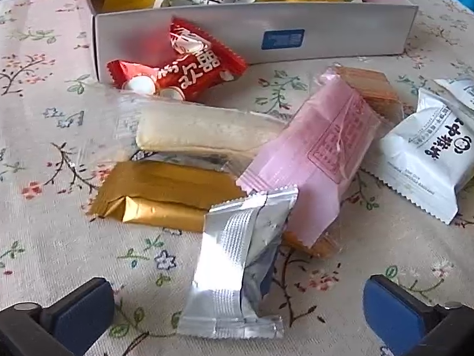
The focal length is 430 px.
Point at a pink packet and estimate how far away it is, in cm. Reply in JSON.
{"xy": [321, 142], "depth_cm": 17.7}
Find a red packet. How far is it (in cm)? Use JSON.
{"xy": [182, 64], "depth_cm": 22.6}
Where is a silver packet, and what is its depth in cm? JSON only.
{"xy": [238, 271], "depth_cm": 14.5}
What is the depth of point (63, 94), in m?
0.246
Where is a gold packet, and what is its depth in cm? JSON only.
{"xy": [161, 195], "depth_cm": 18.3}
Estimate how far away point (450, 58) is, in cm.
36.5
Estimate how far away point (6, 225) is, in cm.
17.1
